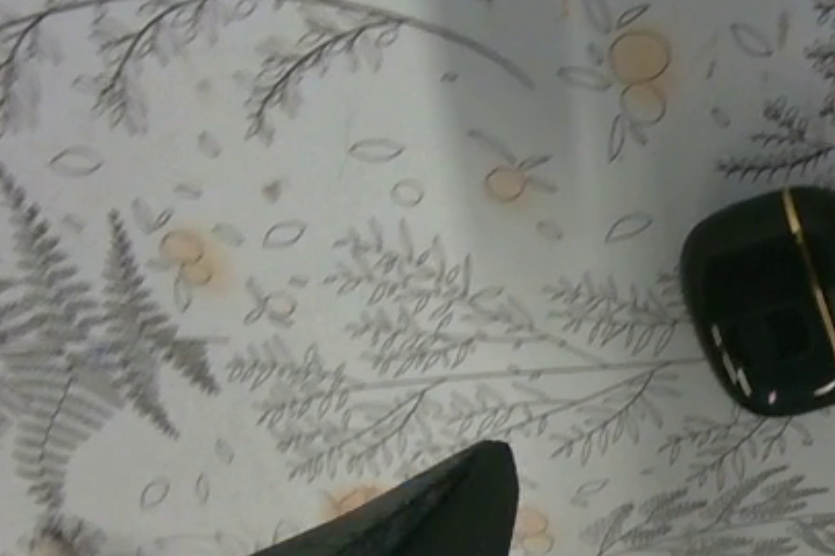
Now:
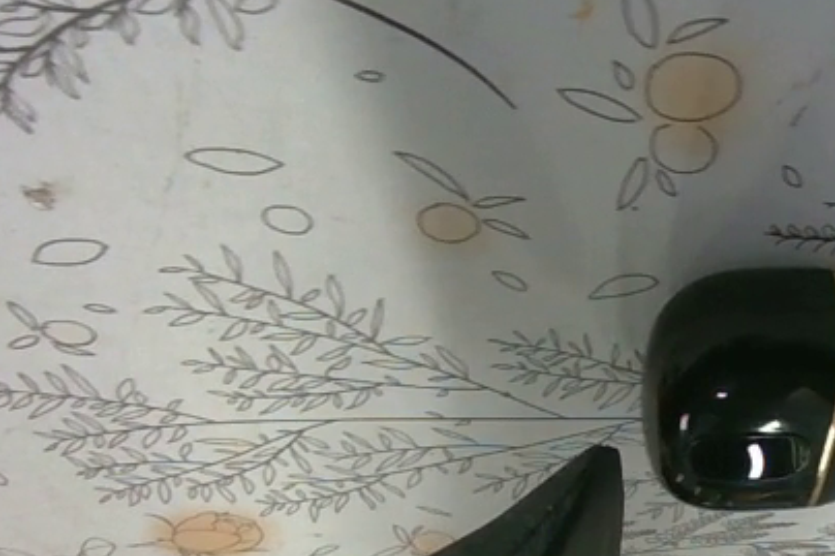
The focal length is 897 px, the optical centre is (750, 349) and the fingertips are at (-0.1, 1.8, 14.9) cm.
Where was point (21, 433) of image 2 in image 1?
[245, 405]
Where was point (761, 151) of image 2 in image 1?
[695, 99]
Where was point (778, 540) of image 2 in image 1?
[817, 513]
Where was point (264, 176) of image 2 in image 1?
[392, 161]
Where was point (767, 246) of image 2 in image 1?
[720, 180]
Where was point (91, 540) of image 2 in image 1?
[281, 523]
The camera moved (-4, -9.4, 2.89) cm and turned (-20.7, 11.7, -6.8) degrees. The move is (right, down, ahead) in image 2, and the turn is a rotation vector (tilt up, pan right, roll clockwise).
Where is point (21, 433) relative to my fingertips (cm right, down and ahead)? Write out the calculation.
Match in image 1: (245, 405)
Lens distortion: small
Corrected for the turn = (245, 405) rotated by (20.7, -11.7, 6.8) degrees = (-60, -35)
Shift in y = -35 - 433 = -468 px
Pixels from centre = -35 - 349 = -384 px
Depth = (focal length * move down - pixels from centre * move ahead) / shift = (897 * (-9.4) - (-384) * 2.89) / (-468) = (-8431.8 - (-1109.76)) / (-468) = -7322.04 / (-468) = 15.6 cm
Right of the camera ~ -12.9 cm
Down from the camera ~ 1.5 cm
Offset = (right, down, depth) - fingertips = (-12.9, 1.5, 15.6) - (-0.1, 1.8, 14.9) = (-12.8, -0.3, 0.7) cm
Between the fingers? no
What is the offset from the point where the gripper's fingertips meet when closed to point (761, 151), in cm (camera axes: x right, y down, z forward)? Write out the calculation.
Match in image 1: (695, 99)
Lens distortion: small
Corrected for the turn = (695, 99) rotated by (20.7, -11.7, 6.8) degrees = (534, -346)
Shift in y = -346 - 151 = -497 px
Pixels from centre = -346 - 349 = -695 px
Depth = (focal length * move down - pixels from centre * move ahead) / shift = (897 * (-9.4) - (-695) * 2.89) / (-497) = (-8431.8 - (-2008.55)) / (-497) = -6423.25 / (-497) = 12.9 cm
Right of the camera = (x - centre x) * depth / focal length = (761 - 750) * 12.9 / 897 = 0.2 cm
Down from the camera = (y - centre y) * depth / focal length = (151 - 349) * 12.9 / 897 = -2.8 cm
Offset = (right, down, depth) - fingertips = (0.2, -2.8, 12.9) - (-0.1, 1.8, 14.9) = (0.3, -4.6, -2.0) cm
Between the fingers? no
